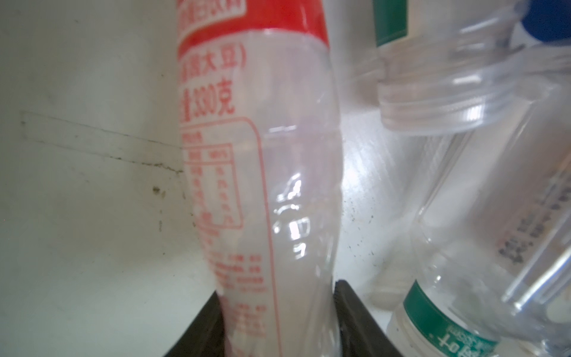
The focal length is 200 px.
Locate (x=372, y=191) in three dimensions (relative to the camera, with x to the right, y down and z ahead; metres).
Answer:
(0.050, 0.007, 0.112)

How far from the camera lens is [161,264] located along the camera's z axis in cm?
11.6

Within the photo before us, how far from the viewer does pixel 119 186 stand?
99mm

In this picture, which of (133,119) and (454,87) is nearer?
(454,87)

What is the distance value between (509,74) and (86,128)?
162 millimetres

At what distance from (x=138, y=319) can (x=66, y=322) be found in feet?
0.13

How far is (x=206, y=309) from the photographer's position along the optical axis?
7.4 centimetres

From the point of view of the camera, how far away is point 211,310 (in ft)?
0.24

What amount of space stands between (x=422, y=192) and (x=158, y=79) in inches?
5.73

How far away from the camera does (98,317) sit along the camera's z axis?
0.403 ft

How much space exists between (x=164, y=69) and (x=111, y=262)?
103 millimetres

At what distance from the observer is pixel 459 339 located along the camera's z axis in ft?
0.32

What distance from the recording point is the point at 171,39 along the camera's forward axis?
0.270ft

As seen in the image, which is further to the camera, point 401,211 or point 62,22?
point 401,211

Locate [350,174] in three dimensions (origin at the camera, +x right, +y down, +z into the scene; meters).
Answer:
(0.035, -0.002, 0.108)

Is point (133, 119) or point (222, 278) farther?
point (133, 119)

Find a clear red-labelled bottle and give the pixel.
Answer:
[262,154]

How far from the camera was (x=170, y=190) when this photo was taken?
0.337 feet
